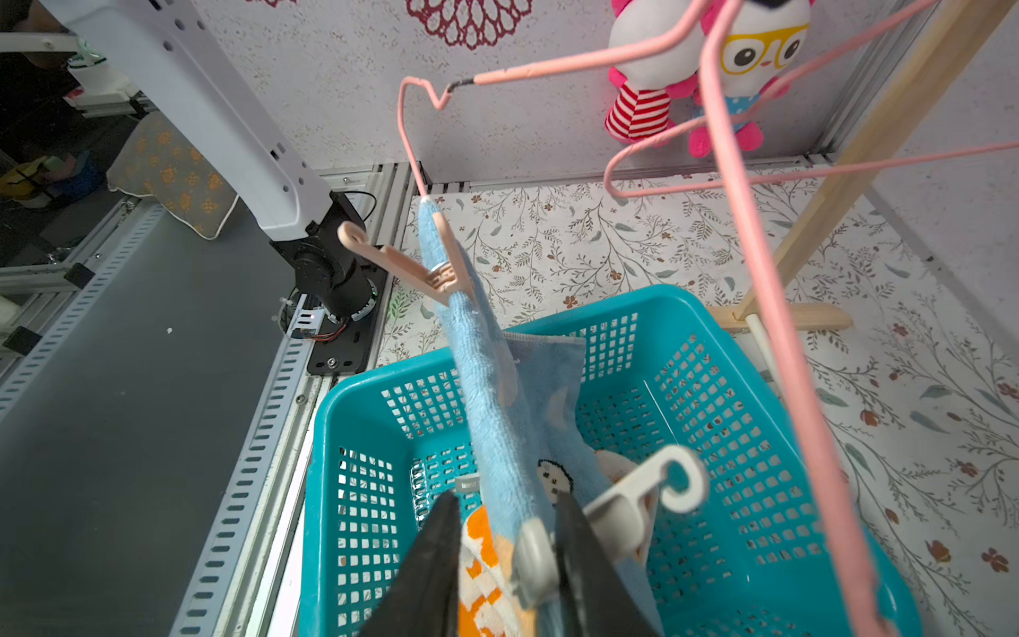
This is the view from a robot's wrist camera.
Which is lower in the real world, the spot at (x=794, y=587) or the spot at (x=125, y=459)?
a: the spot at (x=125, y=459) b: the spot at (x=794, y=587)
a
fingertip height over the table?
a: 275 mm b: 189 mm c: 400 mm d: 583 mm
a
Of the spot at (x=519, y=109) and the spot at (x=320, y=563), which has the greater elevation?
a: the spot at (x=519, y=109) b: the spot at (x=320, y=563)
b
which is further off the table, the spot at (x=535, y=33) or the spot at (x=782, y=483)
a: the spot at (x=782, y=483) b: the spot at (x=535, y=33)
b
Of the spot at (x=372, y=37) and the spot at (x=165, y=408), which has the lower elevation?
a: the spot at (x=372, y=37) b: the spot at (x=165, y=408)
b
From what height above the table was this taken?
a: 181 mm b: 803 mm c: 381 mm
c
